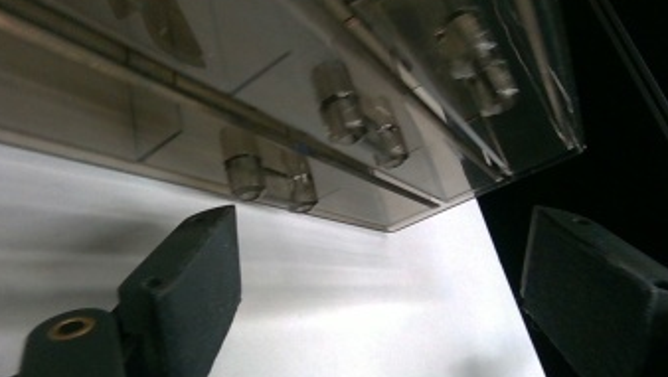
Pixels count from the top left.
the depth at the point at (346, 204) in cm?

About 17.9 centimetres

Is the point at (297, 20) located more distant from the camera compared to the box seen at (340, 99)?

No

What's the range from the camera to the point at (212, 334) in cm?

About 7.6 centimetres

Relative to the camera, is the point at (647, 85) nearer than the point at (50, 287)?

No

